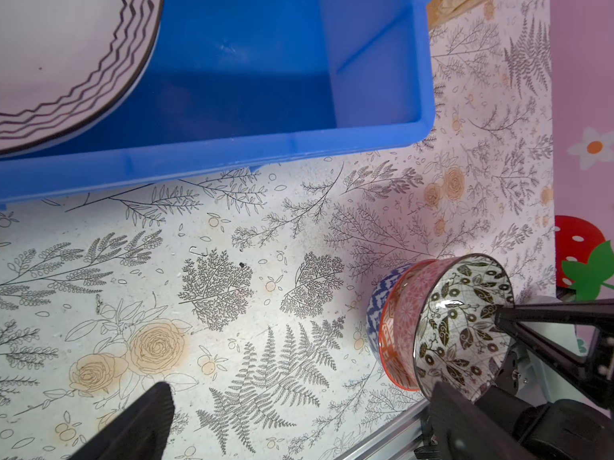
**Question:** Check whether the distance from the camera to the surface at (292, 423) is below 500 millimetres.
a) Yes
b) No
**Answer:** a)

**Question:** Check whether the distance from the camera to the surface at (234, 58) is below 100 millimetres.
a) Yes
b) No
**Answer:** b)

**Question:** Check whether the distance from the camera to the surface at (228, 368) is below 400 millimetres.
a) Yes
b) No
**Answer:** a)

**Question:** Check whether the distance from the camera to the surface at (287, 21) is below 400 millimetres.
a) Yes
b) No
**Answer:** a)

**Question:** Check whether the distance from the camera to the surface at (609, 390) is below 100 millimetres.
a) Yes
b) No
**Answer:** b)

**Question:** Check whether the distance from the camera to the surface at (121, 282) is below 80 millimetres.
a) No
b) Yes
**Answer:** a)

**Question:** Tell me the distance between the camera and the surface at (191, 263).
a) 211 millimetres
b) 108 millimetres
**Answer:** a)

